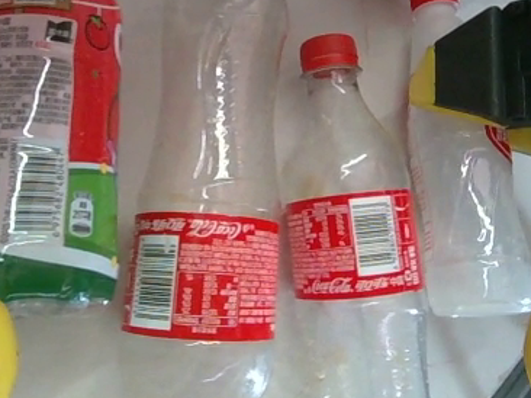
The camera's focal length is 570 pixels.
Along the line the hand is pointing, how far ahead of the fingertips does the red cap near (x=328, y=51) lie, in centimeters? 20.4 cm
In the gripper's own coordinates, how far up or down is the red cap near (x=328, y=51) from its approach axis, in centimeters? down 2.3 cm
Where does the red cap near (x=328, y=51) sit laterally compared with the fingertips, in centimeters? right 3.1 cm
